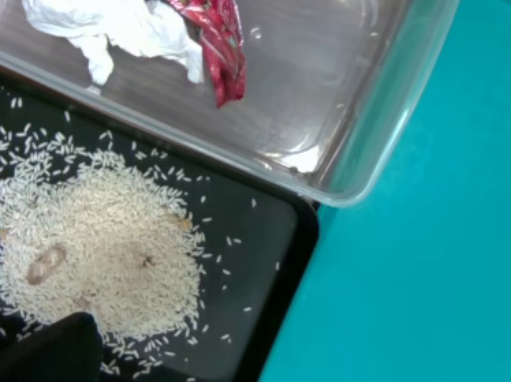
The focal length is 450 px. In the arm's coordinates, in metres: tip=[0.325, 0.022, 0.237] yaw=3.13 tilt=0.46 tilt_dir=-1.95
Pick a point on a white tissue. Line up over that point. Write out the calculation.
White tissue: pixel (99, 17)
Where the gripper would land: (258, 216)
Error right in the picture: about -0.103 m
Error up in the picture: about 0.130 m
Picture right, in the arm's axes = (cos(yaw), sin(yaw)) = (cos(3.13), sin(3.13)) = (-1.000, 0.012)
Picture up, in the arm's axes = (-sin(yaw), cos(yaw)) = (-0.012, -1.000)
Move = error right * picture right + error up * picture up = -0.103 * (-1.000, 0.012) + 0.130 * (-0.012, -1.000) = (0.101, -0.131) m
Goal = tip + move = (0.325, 0.022) + (0.101, -0.131) = (0.426, -0.109) m
Distance to move = sqrt(0.101^2 + (-0.131)^2) = 0.165 m
Lined up already (within 0.02 m)? 0.165 >= 0.02, so no
